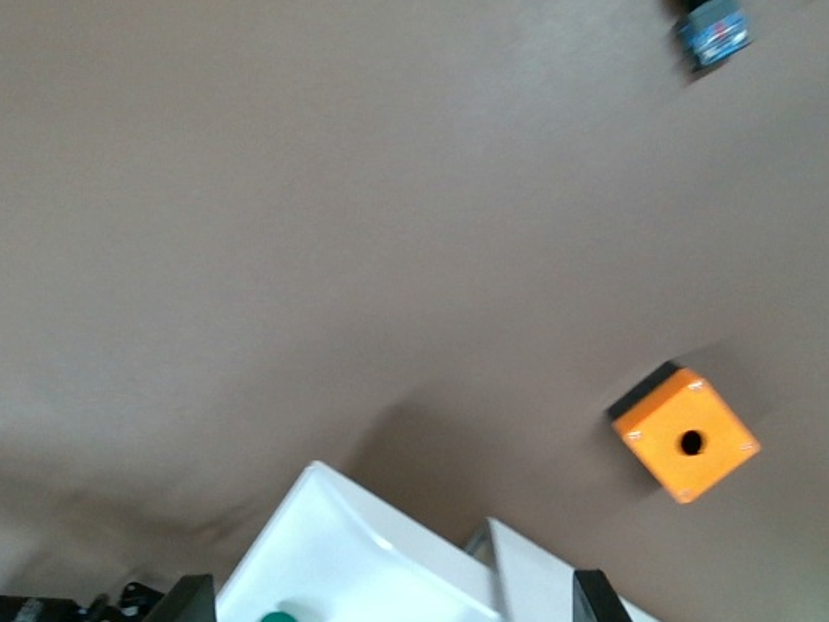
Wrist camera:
(1) Side of the drawer at column 382, row 613 with respect to the end effector: left or right? Use a full sentence.
Solution: The drawer at column 382, row 613 lies to the gripper's left.
(2) How far forward until the jaws are level with the drawer at column 382, row 613? Use a full sentence.
Solution: Looking down the gripper's axis, the fingertips are behind the drawer at column 382, row 613 by 313 mm.
(3) Teleop question: on the wrist feed, do I drive up or down to aim at the drawer at column 382, row 613? Use a full sentence.
Solution: From the wrist cam's viewpoint, getting the tool on the drawer at column 382, row 613 means going down.
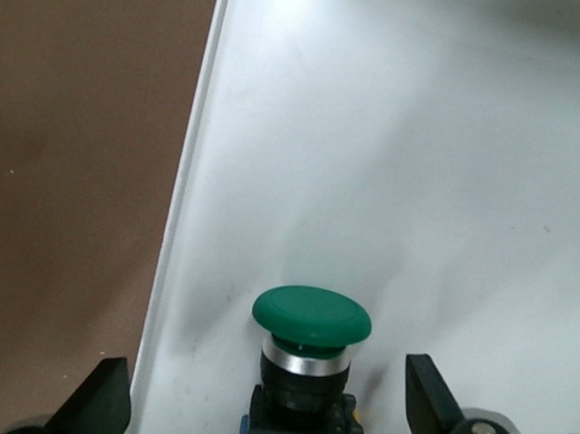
(4) Side of the green button with respect to the end effector: left or right? Tell me briefly.
Solution: The green button lies to the gripper's right.
(5) Teleop question: on the wrist feed, do I drive up or down to aim at the green button? Use a full sentence.
Solution: From the wrist cam's viewpoint, getting the tool on the green button means going up.
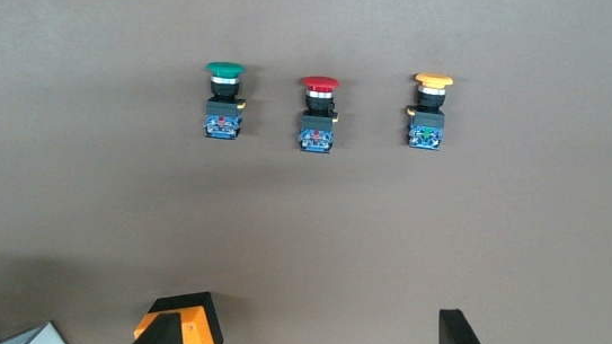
(6) Side of the green button at column 223, row 97 with respect to the end effector: left or right? Use a full sentence.
Solution: The green button at column 223, row 97 lies to the gripper's left.
(7) Teleop question: on the wrist feed, do I drive up or down to aim at the green button at column 223, row 97? Use a full sentence.
Solution: From the wrist cam's viewpoint, getting the tool on the green button at column 223, row 97 means going up.
